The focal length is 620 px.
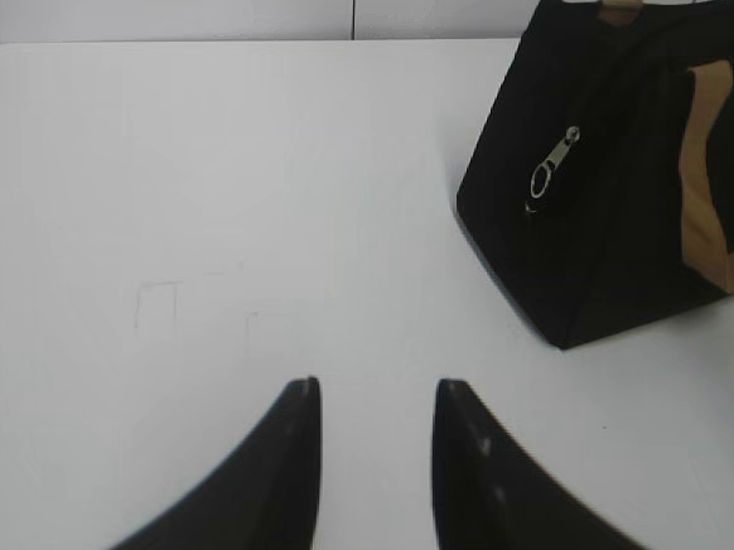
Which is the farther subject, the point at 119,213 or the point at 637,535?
the point at 119,213

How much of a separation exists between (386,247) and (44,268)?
0.809 ft

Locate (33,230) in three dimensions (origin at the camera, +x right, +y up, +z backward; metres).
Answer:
(-0.252, 0.034, -0.470)

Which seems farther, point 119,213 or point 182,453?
point 119,213

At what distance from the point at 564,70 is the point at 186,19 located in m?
0.445

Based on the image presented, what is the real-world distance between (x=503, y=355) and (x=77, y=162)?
0.383 metres

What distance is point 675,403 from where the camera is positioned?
1.275ft

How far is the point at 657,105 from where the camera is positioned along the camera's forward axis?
12.15 inches

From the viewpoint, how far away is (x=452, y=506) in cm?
9.9

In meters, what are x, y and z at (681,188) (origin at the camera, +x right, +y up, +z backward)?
(0.171, 0.047, -0.339)

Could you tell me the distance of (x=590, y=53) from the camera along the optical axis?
0.334 metres

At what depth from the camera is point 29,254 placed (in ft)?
1.489

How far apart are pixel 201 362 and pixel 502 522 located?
0.347 m

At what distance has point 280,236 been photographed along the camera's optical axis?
1.555 feet

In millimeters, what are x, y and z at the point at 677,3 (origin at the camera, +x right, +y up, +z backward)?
(346, 303, -689)

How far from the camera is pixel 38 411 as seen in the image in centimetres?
37.3

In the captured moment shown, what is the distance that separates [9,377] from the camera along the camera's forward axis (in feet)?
1.268

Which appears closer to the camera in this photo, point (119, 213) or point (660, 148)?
point (660, 148)

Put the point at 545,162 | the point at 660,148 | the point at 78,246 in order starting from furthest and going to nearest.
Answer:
1. the point at 78,246
2. the point at 545,162
3. the point at 660,148

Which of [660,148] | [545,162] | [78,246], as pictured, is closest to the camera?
[660,148]

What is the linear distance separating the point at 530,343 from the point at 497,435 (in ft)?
1.090

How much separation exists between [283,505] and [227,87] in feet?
1.911

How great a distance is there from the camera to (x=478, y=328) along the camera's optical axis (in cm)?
42.1
